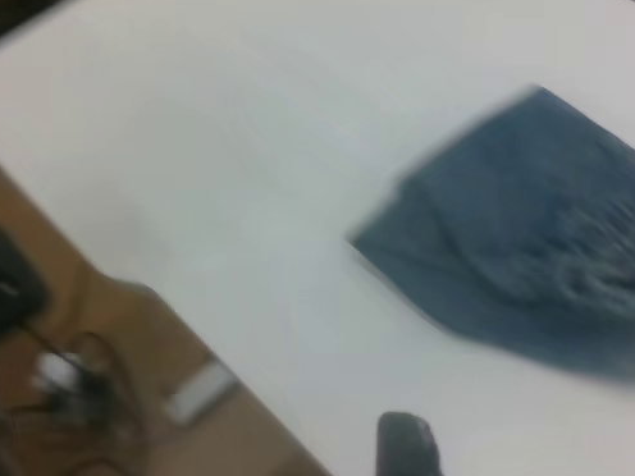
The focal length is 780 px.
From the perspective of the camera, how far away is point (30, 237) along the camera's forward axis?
6.001 feet

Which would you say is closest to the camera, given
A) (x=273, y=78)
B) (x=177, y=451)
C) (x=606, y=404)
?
(x=606, y=404)

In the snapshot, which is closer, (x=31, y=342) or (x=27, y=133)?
(x=27, y=133)

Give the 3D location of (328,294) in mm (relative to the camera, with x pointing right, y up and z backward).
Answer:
(9, -49, -668)

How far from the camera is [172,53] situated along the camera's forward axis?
88.7 centimetres

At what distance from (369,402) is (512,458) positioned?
0.367 ft

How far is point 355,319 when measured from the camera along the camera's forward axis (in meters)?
0.65

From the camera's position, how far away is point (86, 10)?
37.57 inches

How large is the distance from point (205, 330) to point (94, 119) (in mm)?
310

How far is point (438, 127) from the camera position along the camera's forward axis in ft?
2.50

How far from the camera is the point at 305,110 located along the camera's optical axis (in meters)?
0.80

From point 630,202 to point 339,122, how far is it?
28.2 centimetres

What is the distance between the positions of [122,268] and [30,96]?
286 millimetres

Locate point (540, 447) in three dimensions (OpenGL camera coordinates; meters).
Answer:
(0.160, -0.151, -0.566)

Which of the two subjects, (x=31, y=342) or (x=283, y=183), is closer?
(x=283, y=183)

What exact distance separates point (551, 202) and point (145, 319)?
1140 mm

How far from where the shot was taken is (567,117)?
737 mm

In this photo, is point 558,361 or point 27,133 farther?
point 27,133

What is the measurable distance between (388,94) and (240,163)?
0.17 m

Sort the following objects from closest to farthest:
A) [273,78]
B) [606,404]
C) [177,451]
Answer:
[606,404] < [273,78] < [177,451]

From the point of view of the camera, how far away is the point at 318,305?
663 millimetres

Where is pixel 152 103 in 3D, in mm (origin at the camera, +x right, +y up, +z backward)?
(-178, 147, -845)

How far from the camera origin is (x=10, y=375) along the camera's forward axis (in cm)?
162.7
